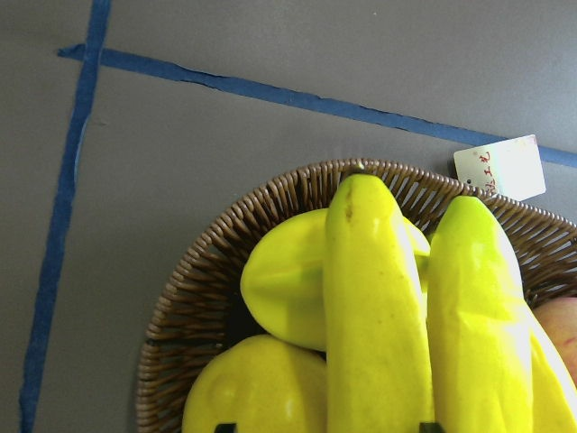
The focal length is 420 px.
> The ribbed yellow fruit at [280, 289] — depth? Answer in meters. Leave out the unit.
0.189
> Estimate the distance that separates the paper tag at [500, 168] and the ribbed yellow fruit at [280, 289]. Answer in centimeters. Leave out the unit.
18.3
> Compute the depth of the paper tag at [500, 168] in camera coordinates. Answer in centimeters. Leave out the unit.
27.9
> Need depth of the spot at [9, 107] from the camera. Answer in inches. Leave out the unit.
8.8
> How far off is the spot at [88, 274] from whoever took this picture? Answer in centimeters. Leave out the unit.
23.0
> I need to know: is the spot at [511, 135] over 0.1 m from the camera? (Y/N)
Y
